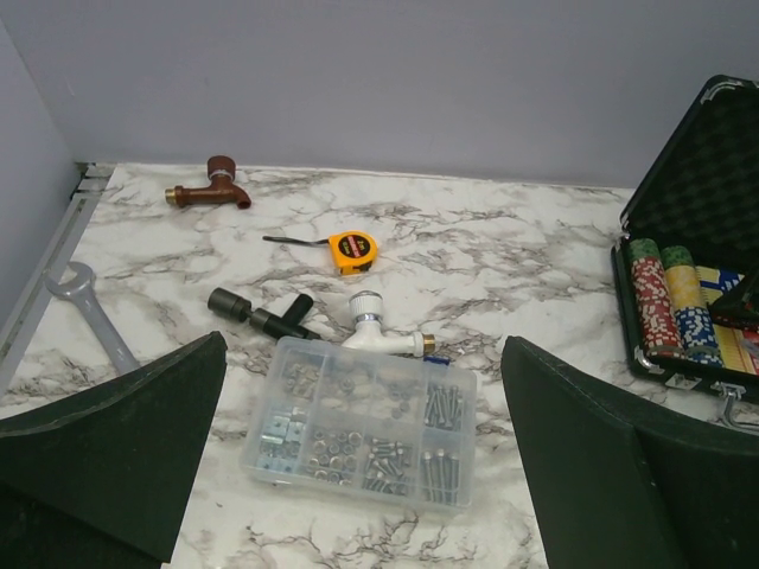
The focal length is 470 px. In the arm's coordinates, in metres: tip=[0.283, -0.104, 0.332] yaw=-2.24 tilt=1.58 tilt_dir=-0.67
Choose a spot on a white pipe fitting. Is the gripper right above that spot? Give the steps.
White pipe fitting: at (368, 302)
Going straight down, the gripper lands at: (332, 552)
Gap right in the picture ≈ 0.023 m
Gap up in the picture ≈ 0.237 m
Picture right, in the arm's axes = (cos(yaw), sin(yaw)) = (cos(-2.24), sin(-2.24)) = (-0.620, -0.784)
Picture up, in the arm's axes = (-sin(yaw), cos(yaw)) = (0.784, -0.620)
Move = gap right × picture right + gap up × picture up = 0.023 × (-0.620, -0.784) + 0.237 × (0.784, -0.620) = (0.172, -0.165) m
Target = tip + move = (0.283, -0.104) + (0.172, -0.165) = (0.455, -0.269) m
Length of the move = √(0.172² + (-0.165)²) = 0.238 m
Lined up (within 0.02 m)? 0.238 ≥ 0.02, so no
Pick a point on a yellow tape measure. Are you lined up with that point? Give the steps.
Yellow tape measure: at (354, 248)
Going straight down, the gripper lands at: (332, 552)
Gap right in the picture ≈ 0.004 m
Gap up in the picture ≈ 0.332 m
Picture right, in the arm's axes = (cos(yaw), sin(yaw)) = (cos(-2.24), sin(-2.24)) = (-0.620, -0.784)
Picture up, in the arm's axes = (-sin(yaw), cos(yaw)) = (0.784, -0.620)
Move = gap right × picture right + gap up × picture up = 0.004 × (-0.620, -0.784) + 0.332 × (0.784, -0.620) = (0.258, -0.209) m
Target = tip + move = (0.283, -0.104) + (0.258, -0.209) = (0.541, -0.313) m
Length of the move = √(0.258² + (-0.209)²) = 0.332 m
Lined up (within 0.02 m)? 0.332 ≥ 0.02, so no
